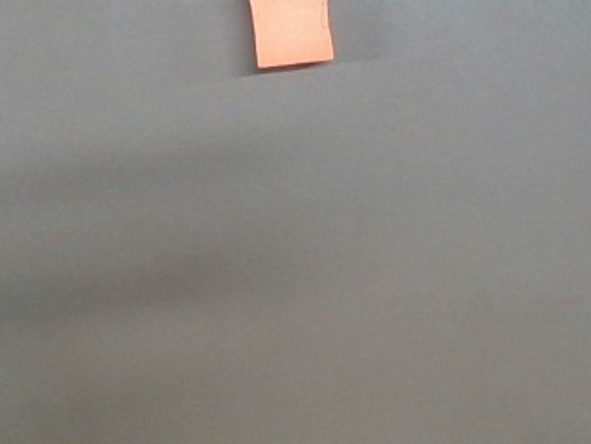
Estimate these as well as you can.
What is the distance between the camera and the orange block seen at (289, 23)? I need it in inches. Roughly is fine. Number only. 22
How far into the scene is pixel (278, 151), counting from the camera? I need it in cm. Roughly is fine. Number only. 62
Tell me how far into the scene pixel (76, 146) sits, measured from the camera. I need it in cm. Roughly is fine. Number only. 62
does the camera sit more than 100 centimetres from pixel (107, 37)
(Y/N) N
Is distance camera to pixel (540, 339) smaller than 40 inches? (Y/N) Y
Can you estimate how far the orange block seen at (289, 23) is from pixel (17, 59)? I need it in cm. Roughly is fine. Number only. 24
